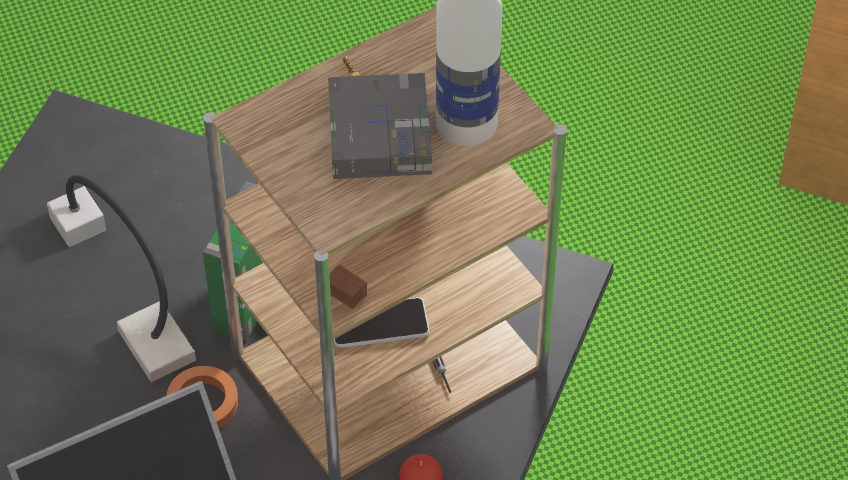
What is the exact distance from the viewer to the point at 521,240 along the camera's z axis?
12.160 ft

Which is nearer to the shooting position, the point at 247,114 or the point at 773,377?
the point at 247,114

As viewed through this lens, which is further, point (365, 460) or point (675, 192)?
point (675, 192)

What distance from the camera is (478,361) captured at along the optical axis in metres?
3.541

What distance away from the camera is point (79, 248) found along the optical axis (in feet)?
12.126

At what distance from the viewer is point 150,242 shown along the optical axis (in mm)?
3704

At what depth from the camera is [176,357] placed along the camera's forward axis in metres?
3.523

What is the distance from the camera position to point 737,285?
470.6 centimetres

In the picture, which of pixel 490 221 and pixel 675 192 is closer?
pixel 490 221

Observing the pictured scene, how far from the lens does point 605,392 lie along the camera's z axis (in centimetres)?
453.8

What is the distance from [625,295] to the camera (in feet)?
15.388

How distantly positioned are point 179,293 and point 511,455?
0.633 m

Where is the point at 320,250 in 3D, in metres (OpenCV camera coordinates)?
(-0.140, 0.014, 2.942)

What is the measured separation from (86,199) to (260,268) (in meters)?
0.445

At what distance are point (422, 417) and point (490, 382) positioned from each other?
129mm

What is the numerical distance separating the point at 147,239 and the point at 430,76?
2.576 ft

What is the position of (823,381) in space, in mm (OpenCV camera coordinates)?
(837, 296, 4555)
